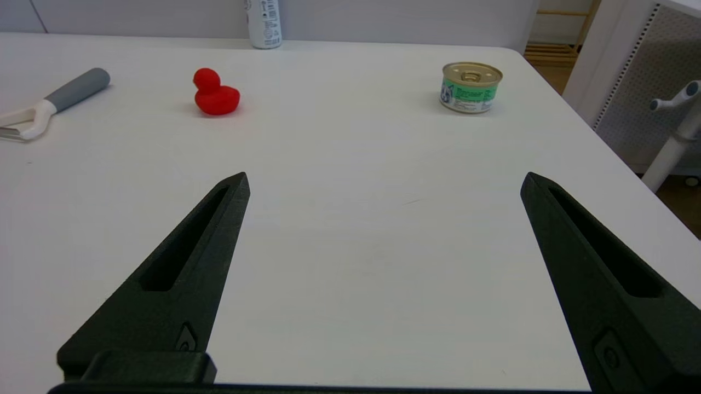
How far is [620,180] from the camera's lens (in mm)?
377

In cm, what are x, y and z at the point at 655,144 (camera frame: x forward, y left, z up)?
(138.9, -120.5, 21.8)

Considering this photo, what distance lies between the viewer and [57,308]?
26.4 cm

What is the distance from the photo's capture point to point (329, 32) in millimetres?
647

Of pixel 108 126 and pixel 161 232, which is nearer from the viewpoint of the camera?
pixel 161 232

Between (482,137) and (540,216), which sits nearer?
(540,216)

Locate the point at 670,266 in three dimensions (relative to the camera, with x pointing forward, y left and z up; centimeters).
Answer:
(29.9, -27.2, -5.8)

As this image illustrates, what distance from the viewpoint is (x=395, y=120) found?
454 millimetres

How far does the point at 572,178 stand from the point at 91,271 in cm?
46.6

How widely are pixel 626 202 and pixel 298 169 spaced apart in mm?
337

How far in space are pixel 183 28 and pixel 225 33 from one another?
2.99 inches

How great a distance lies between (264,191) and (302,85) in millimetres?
232

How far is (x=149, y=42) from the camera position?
2.081 feet

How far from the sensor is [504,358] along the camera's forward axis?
0.244 metres

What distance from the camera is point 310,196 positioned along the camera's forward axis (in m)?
0.352

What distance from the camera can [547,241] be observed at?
0.377 feet

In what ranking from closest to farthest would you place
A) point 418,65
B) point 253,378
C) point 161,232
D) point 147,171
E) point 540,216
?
point 540,216 < point 253,378 < point 161,232 < point 147,171 < point 418,65

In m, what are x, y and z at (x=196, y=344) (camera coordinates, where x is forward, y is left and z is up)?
(0.091, 0.040, -0.038)

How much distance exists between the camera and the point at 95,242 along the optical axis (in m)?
0.307

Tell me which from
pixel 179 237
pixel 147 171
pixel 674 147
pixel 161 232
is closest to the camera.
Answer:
pixel 179 237

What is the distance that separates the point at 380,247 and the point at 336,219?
5.1 cm

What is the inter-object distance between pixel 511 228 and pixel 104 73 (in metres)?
0.562

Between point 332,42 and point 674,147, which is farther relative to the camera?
point 674,147
